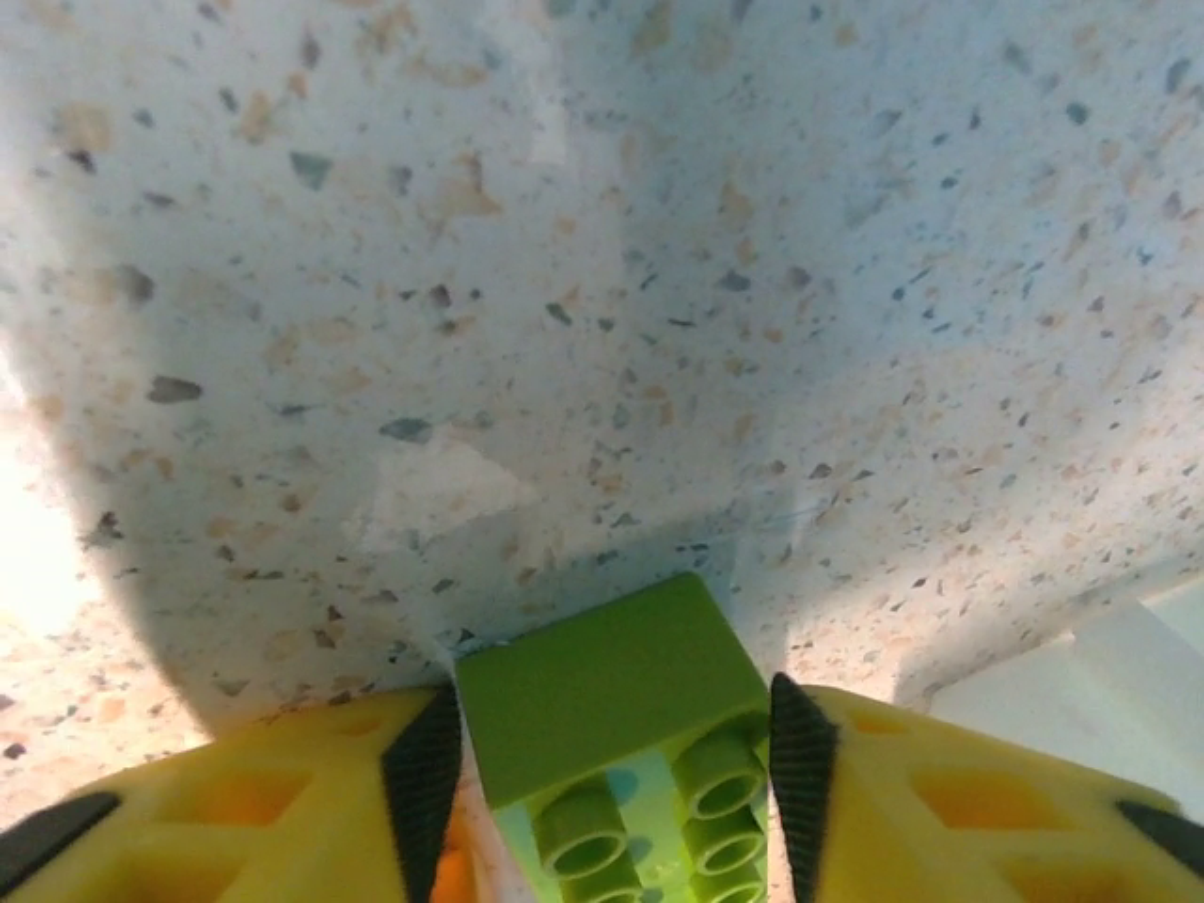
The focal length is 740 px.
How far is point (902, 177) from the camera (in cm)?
6.8
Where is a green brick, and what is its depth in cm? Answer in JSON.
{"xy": [621, 719], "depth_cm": 7.7}
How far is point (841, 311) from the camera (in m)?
0.074
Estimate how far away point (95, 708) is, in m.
0.072
